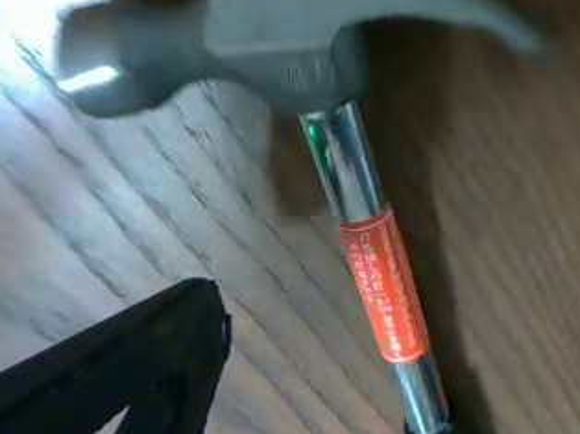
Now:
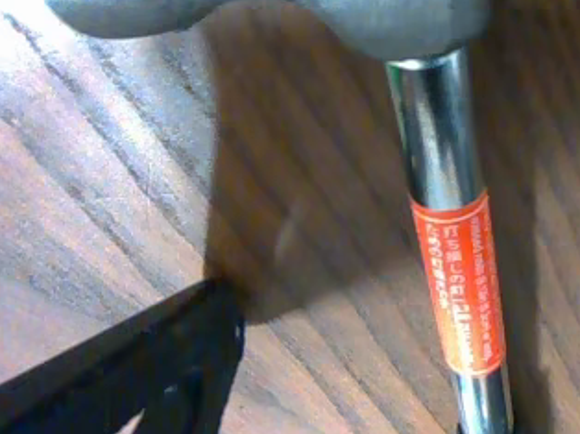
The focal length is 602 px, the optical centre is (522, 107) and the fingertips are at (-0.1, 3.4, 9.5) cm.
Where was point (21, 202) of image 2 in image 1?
[32, 259]
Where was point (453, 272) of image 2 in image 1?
[372, 270]
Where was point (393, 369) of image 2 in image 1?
[345, 379]
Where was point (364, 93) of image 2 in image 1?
[294, 147]
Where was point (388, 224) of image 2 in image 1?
[327, 249]
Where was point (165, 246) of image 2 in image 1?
[148, 285]
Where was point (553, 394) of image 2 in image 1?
[486, 390]
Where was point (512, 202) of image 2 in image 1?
[421, 221]
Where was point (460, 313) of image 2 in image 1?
[383, 305]
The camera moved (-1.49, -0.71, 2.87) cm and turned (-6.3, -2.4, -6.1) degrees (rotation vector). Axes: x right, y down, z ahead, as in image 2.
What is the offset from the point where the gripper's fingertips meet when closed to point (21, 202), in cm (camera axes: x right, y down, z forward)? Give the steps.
Same point in image 1: (32, 259)
Lens distortion: small
Corrected for the turn = (32, 259) rotated by (6.3, 2.4, 6.1) degrees = (71, 138)
Disparity in y = 138 - 202 = -64 px
Pixels from centre = 138 - 107 = 31 px
Depth = (focal length × move down - pixels from centre × move ahead) / disparity = (602 × (-0.71) - 31 × 2.87) / (-64) = (-427.42 - 88.97) / (-64) = -516.39 / (-64) = 8.1 cm
Right of the camera = (x - centre x) × depth / focal length = (21 - 522) × 8.1 / 602 = -6.7 cm
Down from the camera = (y - centre y) × depth / focal length = (202 - 107) × 8.1 / 602 = 1.3 cm
From the fingertips = (right, down, depth) - fingertips = (-6.7, 1.3, 8.1) - (-0.1, 3.4, 9.5) = (-6.6, -2.1, -1.4) cm
Between the fingers? no
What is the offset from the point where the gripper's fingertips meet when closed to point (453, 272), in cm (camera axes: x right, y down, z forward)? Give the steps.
Same point in image 1: (372, 270)
Lens distortion: small
Corrected for the turn = (372, 270) rotated by (6.3, 2.4, 6.1) degrees = (389, 185)
Disparity in y = 185 - 272 = -87 px
Pixels from centre = 185 - 107 = 78 px
Depth = (focal length × move down - pixels from centre × move ahead) / disparity = (602 × (-0.71) - 78 × 2.87) / (-87) = (-427.42 - 223.86) / (-87) = -651.28 / (-87) = 7.5 cm
Right of the camera = (x - centre x) × depth / focal length = (453 - 522) × 7.5 / 602 = -0.9 cm
Down from the camera = (y - centre y) × depth / focal length = (272 - 107) × 7.5 / 602 = 2.1 cm
From the fingertips = (right, down, depth) - fingertips = (-0.9, 2.1, 7.5) - (-0.1, 3.4, 9.5) = (-0.8, -1.3, -2.0) cm
Between the fingers? no
